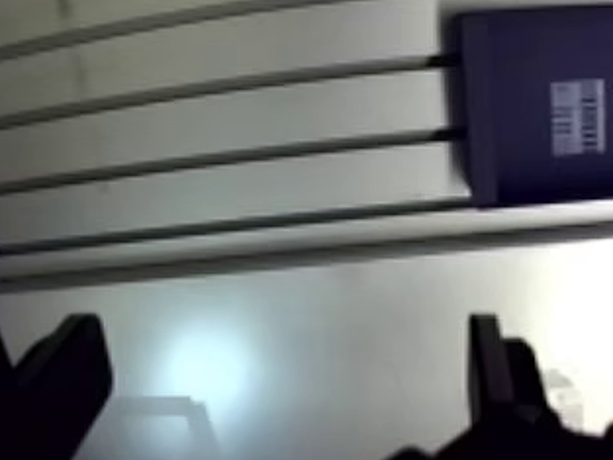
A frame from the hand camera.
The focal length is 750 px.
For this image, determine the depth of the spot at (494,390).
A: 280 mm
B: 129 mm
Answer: B
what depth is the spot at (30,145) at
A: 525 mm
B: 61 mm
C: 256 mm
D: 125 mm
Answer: A
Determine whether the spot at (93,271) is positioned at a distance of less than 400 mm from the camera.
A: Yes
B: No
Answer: B
